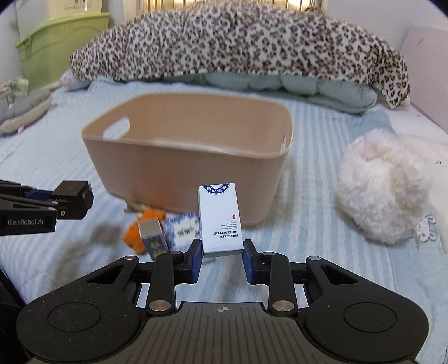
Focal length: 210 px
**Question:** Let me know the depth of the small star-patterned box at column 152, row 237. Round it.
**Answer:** 0.21 m

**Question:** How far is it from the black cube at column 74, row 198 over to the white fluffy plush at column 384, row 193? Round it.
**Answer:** 0.38 m

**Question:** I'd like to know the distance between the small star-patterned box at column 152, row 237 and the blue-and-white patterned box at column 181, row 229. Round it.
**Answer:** 0.05 m

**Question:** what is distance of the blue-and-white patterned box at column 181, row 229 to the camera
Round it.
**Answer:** 0.25 m

